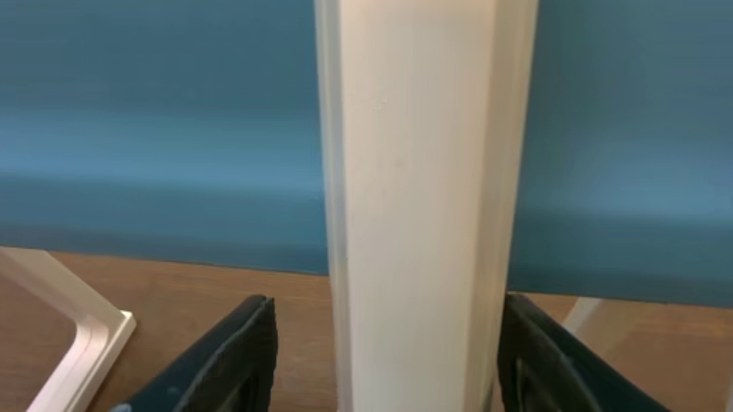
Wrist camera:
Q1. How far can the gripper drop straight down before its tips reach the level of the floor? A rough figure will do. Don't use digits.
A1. twenty-one centimetres

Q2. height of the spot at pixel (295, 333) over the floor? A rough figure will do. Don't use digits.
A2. zero centimetres

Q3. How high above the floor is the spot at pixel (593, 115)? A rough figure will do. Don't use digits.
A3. twenty-five centimetres

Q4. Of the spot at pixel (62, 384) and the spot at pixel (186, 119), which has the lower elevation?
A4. the spot at pixel (62, 384)

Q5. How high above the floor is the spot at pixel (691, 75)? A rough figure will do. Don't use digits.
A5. twenty-six centimetres

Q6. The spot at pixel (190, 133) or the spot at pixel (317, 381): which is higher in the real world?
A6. the spot at pixel (190, 133)

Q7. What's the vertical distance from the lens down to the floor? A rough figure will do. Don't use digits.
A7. twenty-nine centimetres

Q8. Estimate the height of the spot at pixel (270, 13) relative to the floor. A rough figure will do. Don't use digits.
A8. twenty-six centimetres

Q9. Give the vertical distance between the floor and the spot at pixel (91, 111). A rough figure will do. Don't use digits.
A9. twenty-four centimetres

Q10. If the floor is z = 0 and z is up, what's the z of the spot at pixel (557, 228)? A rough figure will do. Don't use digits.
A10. twenty-three centimetres

